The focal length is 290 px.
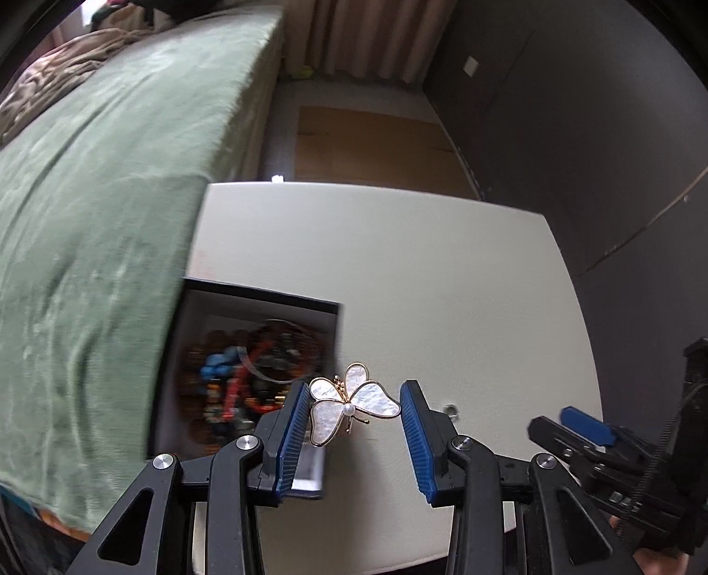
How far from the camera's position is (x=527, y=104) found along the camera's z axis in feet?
2.250

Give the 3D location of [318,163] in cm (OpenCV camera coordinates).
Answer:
(-12.1, -42.7, 92.8)

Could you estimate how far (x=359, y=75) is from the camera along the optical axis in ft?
4.052

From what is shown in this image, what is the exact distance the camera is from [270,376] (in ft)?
0.556

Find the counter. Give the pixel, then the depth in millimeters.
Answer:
(445, 277), 266 millimeters

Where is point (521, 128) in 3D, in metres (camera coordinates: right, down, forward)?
(0.552, -0.544, 0.740)

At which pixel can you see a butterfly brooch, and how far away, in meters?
(351,404), 0.120 meters

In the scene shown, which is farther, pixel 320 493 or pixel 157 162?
pixel 157 162

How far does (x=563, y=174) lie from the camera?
0.607m

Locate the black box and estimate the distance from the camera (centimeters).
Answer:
(257, 298), 17.0 centimeters

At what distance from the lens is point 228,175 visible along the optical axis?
38.1 cm

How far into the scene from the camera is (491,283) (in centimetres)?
27.4

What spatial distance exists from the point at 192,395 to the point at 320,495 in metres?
0.098

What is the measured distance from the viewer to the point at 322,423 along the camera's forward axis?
0.116 meters

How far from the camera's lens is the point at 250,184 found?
10.74 inches

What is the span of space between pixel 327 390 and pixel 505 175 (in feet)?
3.332

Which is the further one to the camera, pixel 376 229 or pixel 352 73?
pixel 352 73

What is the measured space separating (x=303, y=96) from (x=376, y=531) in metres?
1.488

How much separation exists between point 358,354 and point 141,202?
276 mm

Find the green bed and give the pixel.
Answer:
(93, 199)

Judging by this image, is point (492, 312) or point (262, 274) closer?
point (262, 274)
